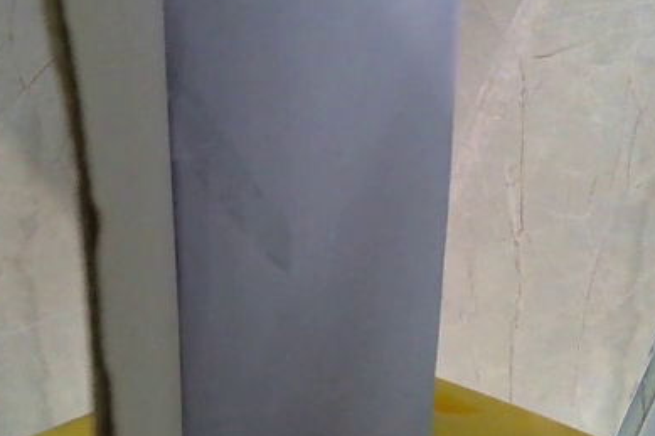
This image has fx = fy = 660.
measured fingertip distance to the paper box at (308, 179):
5 centimetres
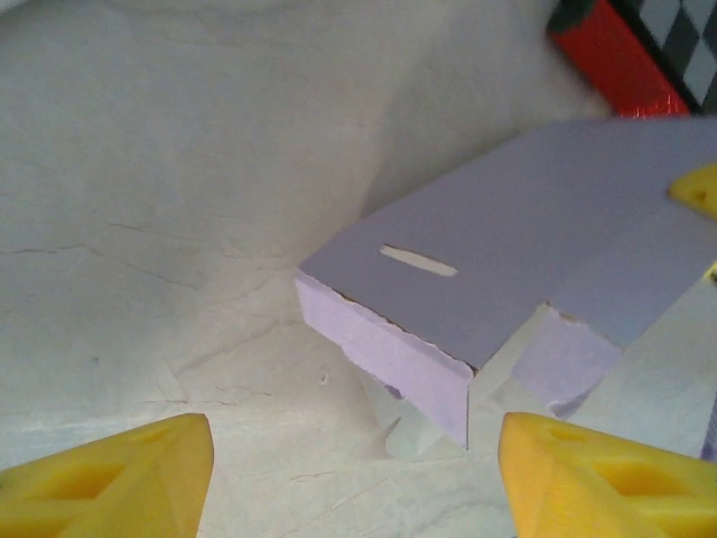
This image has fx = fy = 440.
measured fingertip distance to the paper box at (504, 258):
11 centimetres
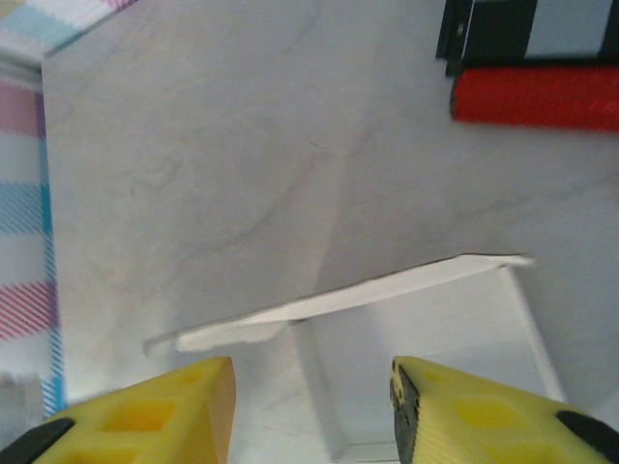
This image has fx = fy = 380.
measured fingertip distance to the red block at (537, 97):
25 centimetres
